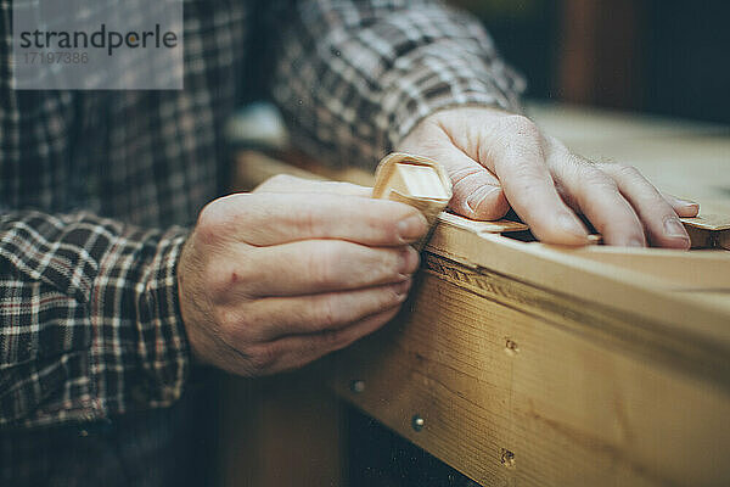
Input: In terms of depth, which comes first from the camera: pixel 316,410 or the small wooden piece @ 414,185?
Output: the small wooden piece @ 414,185
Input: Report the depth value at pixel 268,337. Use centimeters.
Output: 37.8 centimetres
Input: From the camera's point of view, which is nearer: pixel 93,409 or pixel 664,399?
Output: pixel 664,399
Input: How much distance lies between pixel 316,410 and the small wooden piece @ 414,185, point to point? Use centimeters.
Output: 17.4 centimetres
